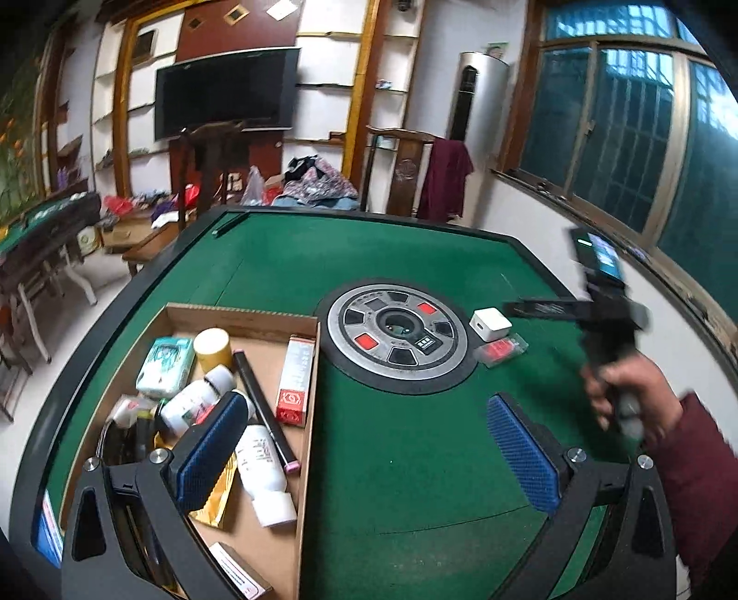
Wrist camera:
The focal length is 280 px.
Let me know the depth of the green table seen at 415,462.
22.8 centimeters
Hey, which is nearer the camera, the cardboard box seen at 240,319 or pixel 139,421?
pixel 139,421
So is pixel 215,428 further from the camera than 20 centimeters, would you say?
no
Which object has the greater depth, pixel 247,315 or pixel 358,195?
pixel 358,195
